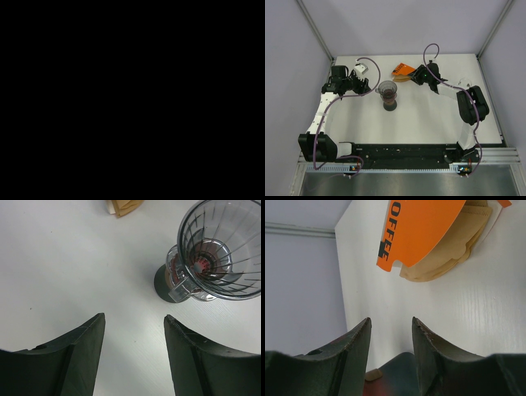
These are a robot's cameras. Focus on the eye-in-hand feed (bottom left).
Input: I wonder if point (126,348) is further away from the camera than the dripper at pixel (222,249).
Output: yes
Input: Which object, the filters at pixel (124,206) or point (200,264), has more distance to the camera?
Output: the filters at pixel (124,206)
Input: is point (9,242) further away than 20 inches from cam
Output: no
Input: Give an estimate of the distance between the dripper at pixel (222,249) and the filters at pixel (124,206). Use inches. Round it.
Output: about 10 inches
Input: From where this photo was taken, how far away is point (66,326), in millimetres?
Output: about 345 millimetres
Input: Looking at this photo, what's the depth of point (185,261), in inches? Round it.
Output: about 6 inches
